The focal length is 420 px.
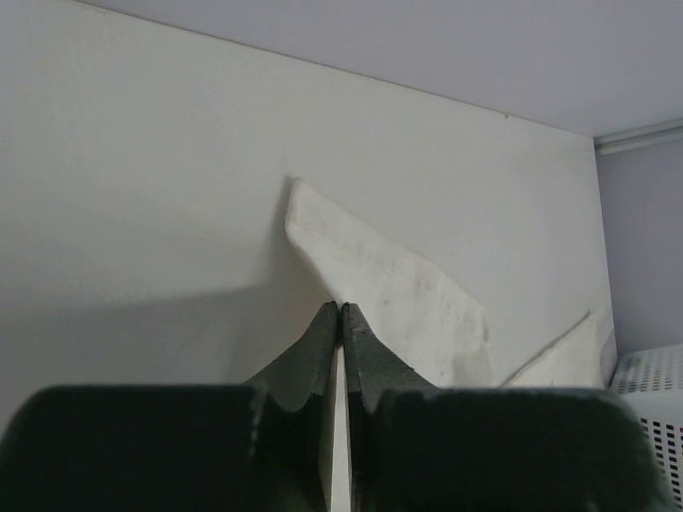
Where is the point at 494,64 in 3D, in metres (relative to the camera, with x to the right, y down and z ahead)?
(0.085, -0.112, 0.234)

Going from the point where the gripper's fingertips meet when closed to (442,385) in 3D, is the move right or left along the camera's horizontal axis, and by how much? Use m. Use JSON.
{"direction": "right", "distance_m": 0.059}

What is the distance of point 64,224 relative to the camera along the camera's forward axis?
109 millimetres

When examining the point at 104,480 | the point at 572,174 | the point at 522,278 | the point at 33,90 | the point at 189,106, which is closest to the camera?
the point at 104,480

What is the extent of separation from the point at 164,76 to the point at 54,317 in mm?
81

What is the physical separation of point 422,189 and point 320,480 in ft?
0.684

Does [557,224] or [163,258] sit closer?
[163,258]

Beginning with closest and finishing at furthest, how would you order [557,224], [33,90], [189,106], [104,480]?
[104,480] < [33,90] < [189,106] < [557,224]

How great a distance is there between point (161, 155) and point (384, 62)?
0.122 meters

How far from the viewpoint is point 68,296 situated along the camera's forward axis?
4.28 inches

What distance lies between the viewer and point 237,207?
0.151 metres

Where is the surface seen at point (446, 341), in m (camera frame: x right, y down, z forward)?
(0.062, 0.047, 0.251)

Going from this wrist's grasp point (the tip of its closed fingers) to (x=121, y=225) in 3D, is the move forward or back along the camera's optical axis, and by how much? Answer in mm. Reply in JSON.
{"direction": "back", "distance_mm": 29}

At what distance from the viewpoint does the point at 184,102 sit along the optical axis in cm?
13.8

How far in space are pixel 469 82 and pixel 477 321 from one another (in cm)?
15.4

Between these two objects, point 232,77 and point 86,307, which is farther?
point 232,77

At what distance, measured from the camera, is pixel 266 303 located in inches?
6.16

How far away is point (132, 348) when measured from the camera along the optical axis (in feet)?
0.393

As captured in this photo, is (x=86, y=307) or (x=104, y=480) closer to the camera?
(x=104, y=480)

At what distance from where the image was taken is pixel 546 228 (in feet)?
1.439

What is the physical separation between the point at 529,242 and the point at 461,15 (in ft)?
0.896

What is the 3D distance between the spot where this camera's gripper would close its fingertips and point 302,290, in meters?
0.027

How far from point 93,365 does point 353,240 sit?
0.388 ft

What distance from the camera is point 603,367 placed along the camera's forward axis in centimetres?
60.3

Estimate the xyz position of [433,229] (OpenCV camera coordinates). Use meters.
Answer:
(0.055, -0.020, 0.257)

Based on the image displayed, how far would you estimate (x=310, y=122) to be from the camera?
0.182 m

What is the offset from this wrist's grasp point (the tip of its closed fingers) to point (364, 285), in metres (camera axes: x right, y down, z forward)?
(0.011, -0.006, 0.050)
